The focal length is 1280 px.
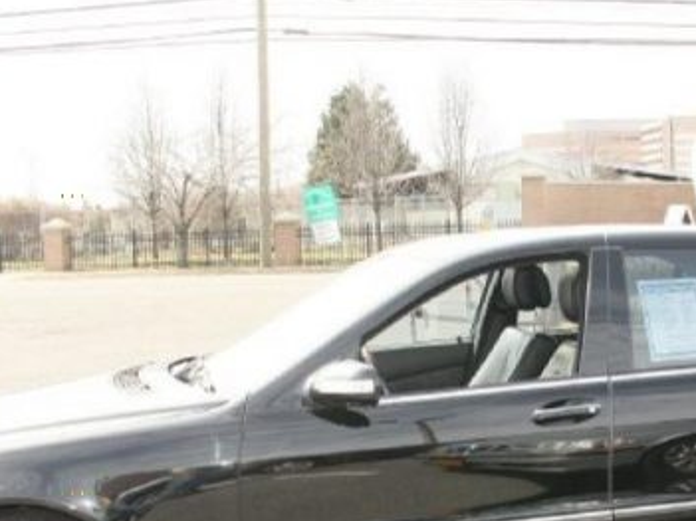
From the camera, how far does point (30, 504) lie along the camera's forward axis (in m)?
4.06

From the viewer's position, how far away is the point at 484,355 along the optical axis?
16.9 feet

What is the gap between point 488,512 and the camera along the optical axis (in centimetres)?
417

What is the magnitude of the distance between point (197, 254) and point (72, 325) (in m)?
27.4

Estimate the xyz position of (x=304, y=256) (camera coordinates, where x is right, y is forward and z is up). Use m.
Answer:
(-1.45, 43.72, 0.11)

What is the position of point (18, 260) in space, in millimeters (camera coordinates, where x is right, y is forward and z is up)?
(-11950, 47984, -74)

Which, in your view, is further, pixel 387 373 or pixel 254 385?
pixel 387 373

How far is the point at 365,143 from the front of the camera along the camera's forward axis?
192ft

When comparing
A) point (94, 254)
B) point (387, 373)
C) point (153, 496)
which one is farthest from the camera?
point (94, 254)

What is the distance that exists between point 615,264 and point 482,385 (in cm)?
66

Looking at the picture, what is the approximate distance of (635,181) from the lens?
48496 mm

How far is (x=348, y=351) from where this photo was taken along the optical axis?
14.1ft

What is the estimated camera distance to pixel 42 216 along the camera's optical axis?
208ft

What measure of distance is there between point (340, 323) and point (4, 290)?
27.2m

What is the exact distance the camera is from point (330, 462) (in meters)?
4.13

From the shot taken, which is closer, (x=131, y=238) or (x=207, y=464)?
(x=207, y=464)

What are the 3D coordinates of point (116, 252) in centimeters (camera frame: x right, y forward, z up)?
(-826, 4681, 23)

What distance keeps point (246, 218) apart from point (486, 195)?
10.5m

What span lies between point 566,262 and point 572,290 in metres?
0.11

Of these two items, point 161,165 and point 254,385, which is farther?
point 161,165

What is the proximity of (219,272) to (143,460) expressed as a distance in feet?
110

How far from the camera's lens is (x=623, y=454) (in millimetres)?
4238

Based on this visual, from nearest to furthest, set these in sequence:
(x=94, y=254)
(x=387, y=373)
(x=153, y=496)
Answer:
(x=153, y=496), (x=387, y=373), (x=94, y=254)
